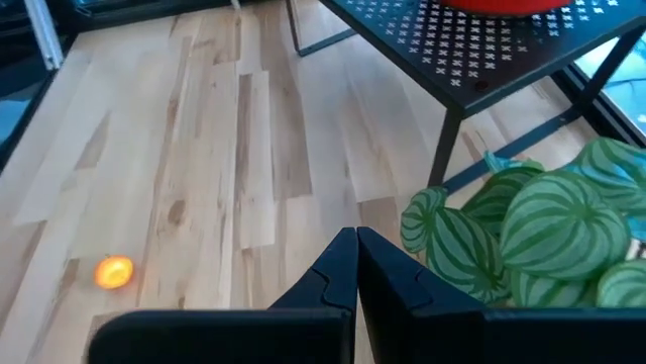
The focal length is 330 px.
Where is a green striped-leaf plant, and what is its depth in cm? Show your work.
Location: (440, 231)
Edges: (409, 205), (508, 295)
Size in the image = √((508 - 409)² + (295 - 205)²) = 134 px
Actual size ≈ 10.2 cm
Distance = focal length · actual size / size in the image = 330 · 10.2 / 134 = 25.1 cm
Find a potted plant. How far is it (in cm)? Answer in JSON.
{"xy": [528, 248], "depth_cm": 17.9}
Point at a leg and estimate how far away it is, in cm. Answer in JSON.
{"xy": [454, 117], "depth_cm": 23.3}
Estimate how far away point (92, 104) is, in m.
0.490
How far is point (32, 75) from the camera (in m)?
0.557
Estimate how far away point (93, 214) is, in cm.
37.2
